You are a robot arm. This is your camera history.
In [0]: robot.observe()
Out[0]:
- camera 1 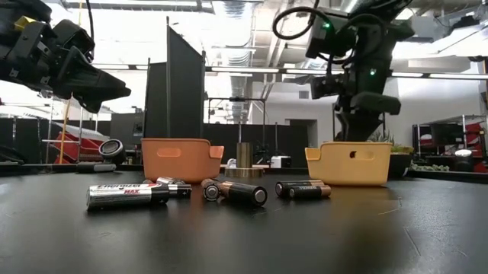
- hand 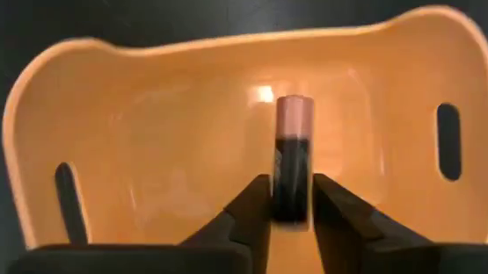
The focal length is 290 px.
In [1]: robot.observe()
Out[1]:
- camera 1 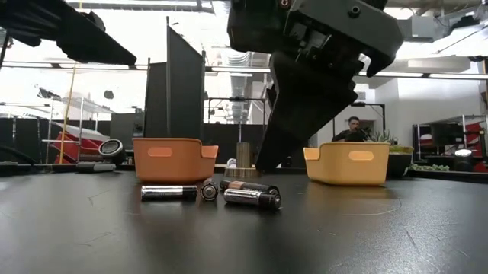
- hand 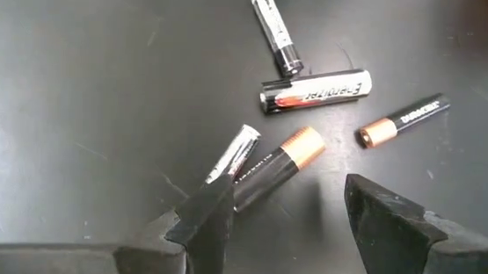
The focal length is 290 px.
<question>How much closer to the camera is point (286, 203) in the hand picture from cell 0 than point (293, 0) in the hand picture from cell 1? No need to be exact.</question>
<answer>52 mm</answer>
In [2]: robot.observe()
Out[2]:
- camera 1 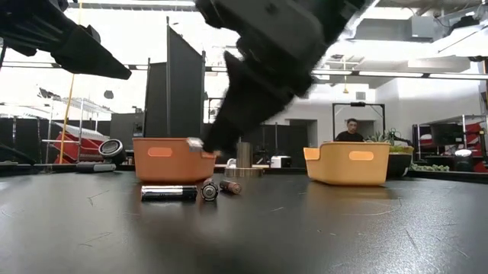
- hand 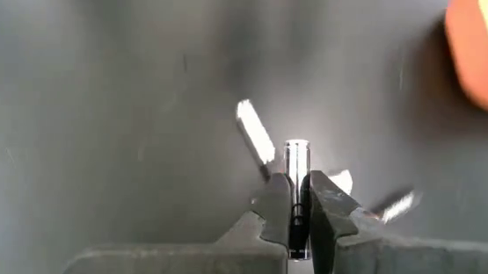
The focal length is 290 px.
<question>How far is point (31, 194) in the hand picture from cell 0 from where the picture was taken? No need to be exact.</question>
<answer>79 mm</answer>
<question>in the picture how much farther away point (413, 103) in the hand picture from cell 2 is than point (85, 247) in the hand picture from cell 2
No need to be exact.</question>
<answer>39 mm</answer>
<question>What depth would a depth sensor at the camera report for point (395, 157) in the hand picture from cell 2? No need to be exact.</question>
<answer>158 mm</answer>
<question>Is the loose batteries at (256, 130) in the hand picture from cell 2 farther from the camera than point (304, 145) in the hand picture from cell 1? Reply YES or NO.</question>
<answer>YES</answer>
